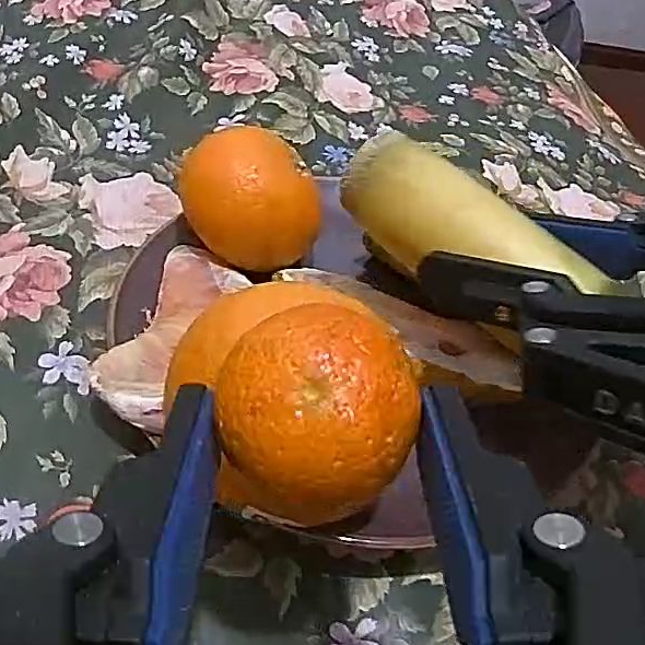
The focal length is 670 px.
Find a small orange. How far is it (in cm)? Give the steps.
Pixel: (250, 201)
Edge pixels: (210, 135), (289, 265)
Apparent span = sqrt((289 - 210)^2 + (265 - 135)^2) = 152 px
Real span ≈ 6.1 cm
Distance from the camera = focal length * real span / apparent span = 670 * 6.1 / 152 = 26.9 cm
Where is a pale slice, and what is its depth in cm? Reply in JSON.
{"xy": [129, 374], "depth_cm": 19.6}
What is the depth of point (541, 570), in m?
0.072
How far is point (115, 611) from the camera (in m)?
0.066
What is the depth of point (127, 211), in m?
0.296
